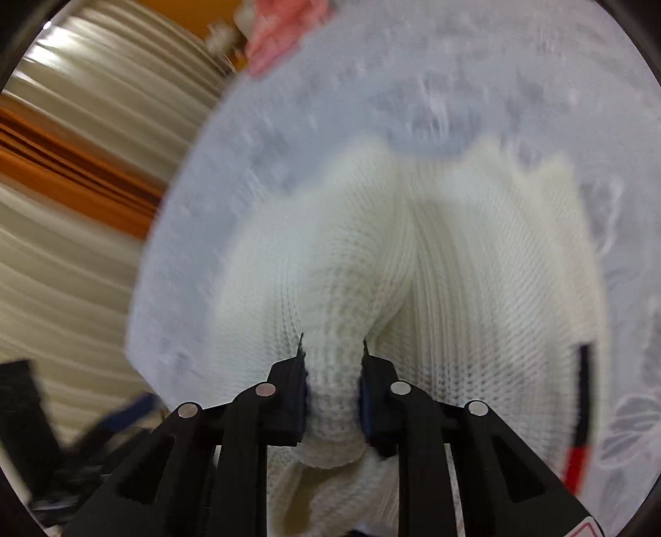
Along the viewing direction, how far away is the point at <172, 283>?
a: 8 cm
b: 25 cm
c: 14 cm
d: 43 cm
d: 43 cm
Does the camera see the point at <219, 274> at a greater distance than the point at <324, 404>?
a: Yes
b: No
a: Yes
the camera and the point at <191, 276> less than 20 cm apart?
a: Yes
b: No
b: No
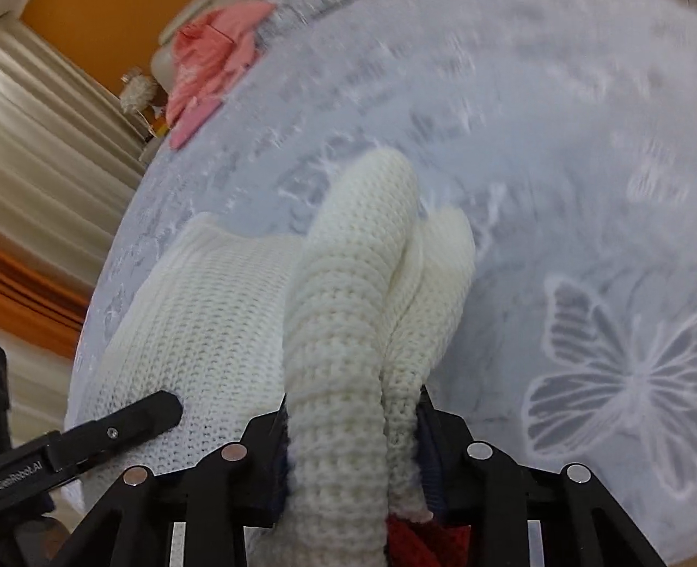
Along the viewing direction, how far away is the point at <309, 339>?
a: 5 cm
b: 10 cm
b: 10 cm
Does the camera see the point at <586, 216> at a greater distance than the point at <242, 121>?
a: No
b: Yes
a: No
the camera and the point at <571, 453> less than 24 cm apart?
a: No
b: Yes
b: Yes
